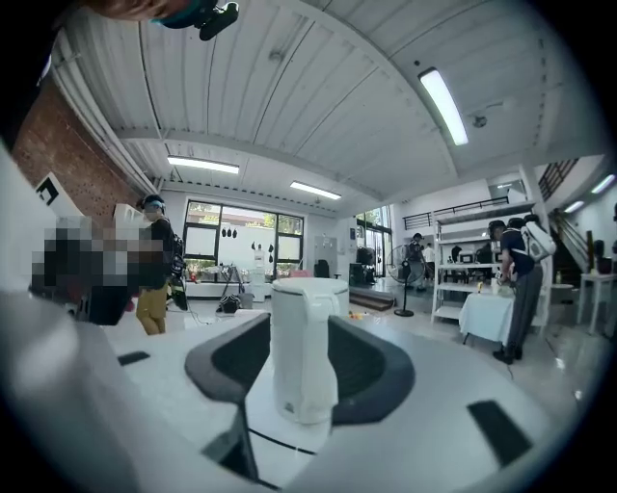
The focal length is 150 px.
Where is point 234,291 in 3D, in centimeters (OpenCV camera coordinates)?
(-157.0, 106.9, 322.5)

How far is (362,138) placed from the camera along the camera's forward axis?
1749 millimetres

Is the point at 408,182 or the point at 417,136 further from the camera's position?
the point at 408,182

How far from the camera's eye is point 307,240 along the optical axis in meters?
4.44

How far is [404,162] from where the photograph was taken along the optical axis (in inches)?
81.96

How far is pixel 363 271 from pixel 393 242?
5.905ft

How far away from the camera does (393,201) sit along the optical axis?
3.22 metres

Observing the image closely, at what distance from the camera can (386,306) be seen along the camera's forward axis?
2747 mm

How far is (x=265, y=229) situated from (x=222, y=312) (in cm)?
246.9

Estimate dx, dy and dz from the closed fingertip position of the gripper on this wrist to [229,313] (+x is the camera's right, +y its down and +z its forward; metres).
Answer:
(-1.372, 1.254, 2.433)

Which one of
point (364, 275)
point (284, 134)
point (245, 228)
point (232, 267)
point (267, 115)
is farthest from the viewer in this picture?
point (364, 275)

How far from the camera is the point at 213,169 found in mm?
2552

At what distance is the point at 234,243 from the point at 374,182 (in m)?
3.76

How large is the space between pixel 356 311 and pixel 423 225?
4.70 m

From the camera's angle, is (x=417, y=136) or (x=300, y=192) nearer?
(x=417, y=136)

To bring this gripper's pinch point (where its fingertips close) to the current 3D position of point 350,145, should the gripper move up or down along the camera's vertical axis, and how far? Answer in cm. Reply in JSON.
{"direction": "up", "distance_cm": 161.8}

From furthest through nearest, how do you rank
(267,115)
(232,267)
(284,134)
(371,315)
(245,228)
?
(245,228) > (232,267) > (371,315) > (284,134) > (267,115)

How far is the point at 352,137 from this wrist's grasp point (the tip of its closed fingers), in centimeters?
244.8

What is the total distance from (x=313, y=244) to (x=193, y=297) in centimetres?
338.8

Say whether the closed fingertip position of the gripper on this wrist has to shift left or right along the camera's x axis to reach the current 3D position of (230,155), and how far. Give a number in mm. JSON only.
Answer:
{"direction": "left", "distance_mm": 1222}

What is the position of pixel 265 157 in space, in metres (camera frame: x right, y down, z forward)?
(-0.555, -1.408, 2.065)

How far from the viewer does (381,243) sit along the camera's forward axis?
5.30m

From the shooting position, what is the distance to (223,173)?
272.2 cm

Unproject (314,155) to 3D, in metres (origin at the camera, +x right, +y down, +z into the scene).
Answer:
(0.237, -1.550, 2.244)

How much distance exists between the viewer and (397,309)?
255.8 cm

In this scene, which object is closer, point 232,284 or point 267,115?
point 267,115

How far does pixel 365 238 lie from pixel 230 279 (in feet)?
15.18
